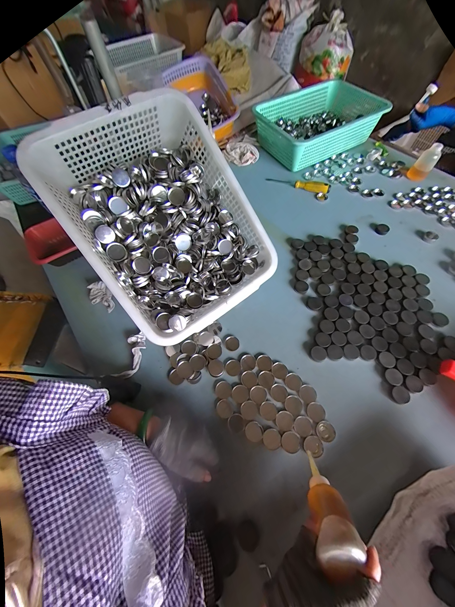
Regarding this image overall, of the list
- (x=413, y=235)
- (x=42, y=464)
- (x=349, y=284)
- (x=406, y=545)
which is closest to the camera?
(x=42, y=464)

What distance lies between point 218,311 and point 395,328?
15.75 inches

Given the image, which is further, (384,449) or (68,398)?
(384,449)

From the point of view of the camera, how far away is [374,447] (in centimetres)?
40.8

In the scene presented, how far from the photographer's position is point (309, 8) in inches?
59.94

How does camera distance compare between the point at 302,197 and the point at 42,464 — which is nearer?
the point at 42,464

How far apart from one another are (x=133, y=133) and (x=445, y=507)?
2.890ft

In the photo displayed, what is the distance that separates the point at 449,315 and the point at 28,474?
0.765 m

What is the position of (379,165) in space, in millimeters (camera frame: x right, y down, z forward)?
(528, -481, 765)

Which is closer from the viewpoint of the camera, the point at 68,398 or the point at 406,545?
the point at 68,398

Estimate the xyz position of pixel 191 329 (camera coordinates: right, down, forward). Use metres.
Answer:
(-0.073, 0.053, 0.448)

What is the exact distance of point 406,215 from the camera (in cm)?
66.1

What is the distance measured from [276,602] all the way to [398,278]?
63.0cm

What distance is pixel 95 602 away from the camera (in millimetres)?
161

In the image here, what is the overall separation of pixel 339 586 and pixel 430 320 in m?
0.507

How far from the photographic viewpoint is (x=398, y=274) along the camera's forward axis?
1.833 ft

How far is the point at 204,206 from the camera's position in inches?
19.94

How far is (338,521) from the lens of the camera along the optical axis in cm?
26.7

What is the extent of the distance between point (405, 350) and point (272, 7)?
237.5 centimetres

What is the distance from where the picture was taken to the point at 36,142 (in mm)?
367

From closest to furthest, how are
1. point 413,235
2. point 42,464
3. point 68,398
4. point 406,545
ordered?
point 42,464
point 68,398
point 406,545
point 413,235

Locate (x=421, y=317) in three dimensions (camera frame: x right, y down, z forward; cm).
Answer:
(44.3, 3.2, 50.4)

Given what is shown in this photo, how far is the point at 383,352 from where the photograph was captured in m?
0.471
